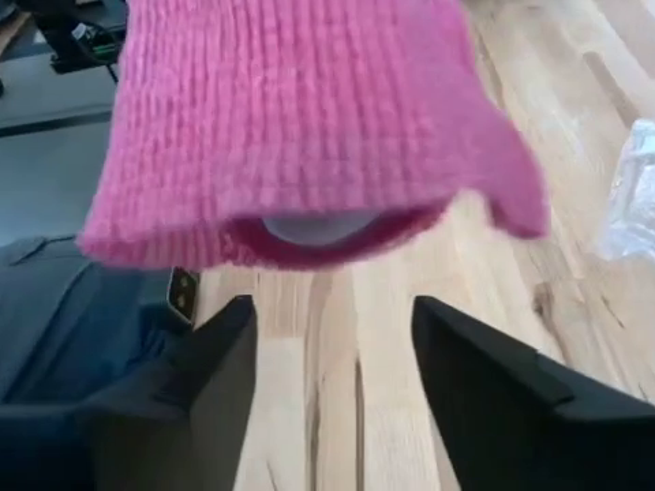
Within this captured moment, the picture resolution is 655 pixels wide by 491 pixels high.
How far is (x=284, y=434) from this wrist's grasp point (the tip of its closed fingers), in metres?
0.244

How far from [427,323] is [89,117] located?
85.22 inches

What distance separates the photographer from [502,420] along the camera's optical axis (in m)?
0.070

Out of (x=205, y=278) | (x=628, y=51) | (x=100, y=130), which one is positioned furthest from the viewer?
(x=100, y=130)

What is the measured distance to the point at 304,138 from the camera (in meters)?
0.062

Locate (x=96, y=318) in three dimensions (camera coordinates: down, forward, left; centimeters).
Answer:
(9.0, 52.4, 28.4)

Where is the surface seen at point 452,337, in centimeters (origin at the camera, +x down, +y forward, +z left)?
(1.7, 8.5, -2.3)

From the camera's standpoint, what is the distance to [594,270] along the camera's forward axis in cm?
35.4

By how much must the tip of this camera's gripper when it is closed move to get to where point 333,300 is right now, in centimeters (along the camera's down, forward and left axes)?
(2.8, 26.4, -0.1)

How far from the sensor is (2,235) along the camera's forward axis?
62.17 inches

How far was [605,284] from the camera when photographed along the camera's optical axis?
34.7 cm

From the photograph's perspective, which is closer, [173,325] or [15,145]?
[173,325]

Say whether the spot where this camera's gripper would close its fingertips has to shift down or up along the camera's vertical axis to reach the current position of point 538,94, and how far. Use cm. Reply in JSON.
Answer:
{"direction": "up", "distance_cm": 17.3}

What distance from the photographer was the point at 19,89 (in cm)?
210.8

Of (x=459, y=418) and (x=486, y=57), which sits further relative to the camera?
(x=486, y=57)

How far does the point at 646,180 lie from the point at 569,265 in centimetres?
11.1

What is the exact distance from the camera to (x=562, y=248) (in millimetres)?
369

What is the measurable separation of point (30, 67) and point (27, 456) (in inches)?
111.26

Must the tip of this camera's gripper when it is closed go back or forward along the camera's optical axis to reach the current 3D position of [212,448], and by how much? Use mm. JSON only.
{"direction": "back", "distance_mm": 45}

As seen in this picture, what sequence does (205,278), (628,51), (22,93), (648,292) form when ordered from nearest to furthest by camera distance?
(648,292) < (205,278) < (628,51) < (22,93)

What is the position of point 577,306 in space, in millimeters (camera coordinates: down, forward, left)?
(45, 341, -186)

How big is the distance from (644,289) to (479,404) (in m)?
0.335

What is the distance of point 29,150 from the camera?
71.94 inches

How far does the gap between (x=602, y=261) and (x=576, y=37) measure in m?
0.291

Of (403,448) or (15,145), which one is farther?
(15,145)

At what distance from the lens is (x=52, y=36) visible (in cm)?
60.6

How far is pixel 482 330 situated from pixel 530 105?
0.442 m
